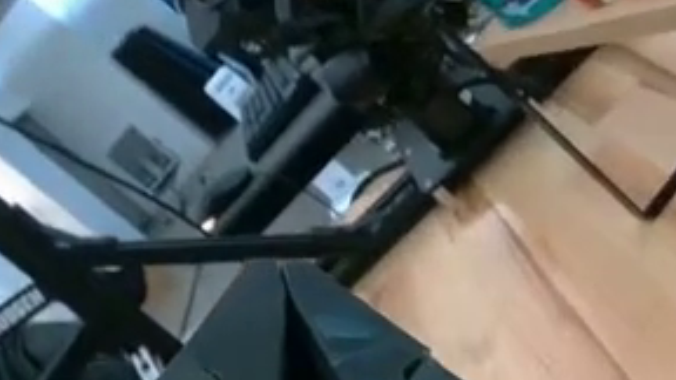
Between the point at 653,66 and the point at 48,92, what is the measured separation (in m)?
4.242

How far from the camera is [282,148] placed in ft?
3.544

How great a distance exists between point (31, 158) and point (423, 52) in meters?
3.893

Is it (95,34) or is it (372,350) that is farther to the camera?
(95,34)

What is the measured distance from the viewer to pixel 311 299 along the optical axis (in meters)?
0.091

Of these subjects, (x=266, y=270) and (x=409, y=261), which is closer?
(x=266, y=270)

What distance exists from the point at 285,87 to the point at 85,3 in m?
3.517

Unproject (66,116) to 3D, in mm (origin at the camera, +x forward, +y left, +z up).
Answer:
(4389, 1640, 446)

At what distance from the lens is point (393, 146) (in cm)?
87.2

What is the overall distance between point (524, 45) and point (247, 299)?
1.066ft

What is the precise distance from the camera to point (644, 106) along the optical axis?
573 mm

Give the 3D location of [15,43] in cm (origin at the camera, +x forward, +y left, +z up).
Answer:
(419.1, 189.3, 86.2)

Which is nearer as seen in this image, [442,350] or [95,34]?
[442,350]

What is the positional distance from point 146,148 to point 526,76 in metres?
4.009

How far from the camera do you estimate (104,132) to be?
4483 mm

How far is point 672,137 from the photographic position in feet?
1.714

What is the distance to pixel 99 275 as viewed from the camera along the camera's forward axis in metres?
0.731

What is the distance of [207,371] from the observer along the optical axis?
0.232ft

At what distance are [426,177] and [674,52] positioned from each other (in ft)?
0.738

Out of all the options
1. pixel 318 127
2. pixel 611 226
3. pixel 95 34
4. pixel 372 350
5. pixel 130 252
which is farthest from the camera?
pixel 95 34

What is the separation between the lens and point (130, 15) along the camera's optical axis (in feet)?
14.417

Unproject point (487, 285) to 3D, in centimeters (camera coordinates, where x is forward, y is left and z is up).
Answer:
(57.0, -10.3, -6.7)

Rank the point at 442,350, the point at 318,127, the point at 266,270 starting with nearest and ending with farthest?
the point at 266,270 → the point at 442,350 → the point at 318,127
